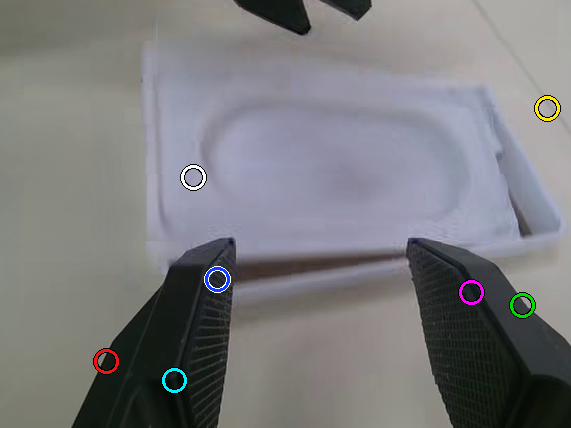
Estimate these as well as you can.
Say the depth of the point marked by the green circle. 66 mm
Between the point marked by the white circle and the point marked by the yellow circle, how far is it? 233 mm
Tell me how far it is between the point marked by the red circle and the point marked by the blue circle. 24 mm
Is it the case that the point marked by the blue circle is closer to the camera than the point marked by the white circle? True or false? True
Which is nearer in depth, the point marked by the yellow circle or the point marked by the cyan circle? The point marked by the cyan circle
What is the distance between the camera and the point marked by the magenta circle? 69 mm
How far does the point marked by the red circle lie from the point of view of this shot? 60 mm
